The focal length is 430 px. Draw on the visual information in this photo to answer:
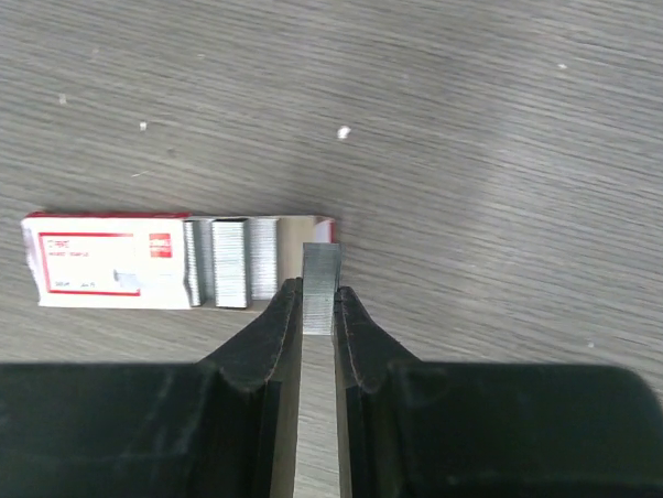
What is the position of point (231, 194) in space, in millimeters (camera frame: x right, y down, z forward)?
(-41, -22, 175)

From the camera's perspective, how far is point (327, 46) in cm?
15.8

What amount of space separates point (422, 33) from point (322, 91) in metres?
0.042

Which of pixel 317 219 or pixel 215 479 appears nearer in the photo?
pixel 215 479

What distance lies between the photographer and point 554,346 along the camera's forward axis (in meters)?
0.180

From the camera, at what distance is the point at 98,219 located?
17.1 cm

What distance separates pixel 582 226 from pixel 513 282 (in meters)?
0.033

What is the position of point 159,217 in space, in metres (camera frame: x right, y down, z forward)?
(-0.068, -0.012, 0.170)

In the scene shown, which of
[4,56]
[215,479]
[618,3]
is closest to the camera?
[215,479]

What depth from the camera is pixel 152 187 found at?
0.579 feet

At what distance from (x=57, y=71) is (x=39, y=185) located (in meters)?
0.048

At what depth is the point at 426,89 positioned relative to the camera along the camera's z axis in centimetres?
15.9

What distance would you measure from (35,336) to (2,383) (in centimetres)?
20.3

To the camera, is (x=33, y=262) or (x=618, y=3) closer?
(x=618, y=3)

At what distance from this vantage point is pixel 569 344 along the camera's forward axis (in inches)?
7.04

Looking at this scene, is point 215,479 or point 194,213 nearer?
point 215,479

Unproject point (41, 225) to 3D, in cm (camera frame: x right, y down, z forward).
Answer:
(-11.8, -1.0, 17.3)

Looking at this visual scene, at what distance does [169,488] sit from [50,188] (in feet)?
0.619

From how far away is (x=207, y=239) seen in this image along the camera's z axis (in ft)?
0.567

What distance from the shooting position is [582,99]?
6.12 inches

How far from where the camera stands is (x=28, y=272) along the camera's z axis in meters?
0.191

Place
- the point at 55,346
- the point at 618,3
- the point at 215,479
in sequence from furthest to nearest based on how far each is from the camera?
the point at 55,346 > the point at 618,3 > the point at 215,479
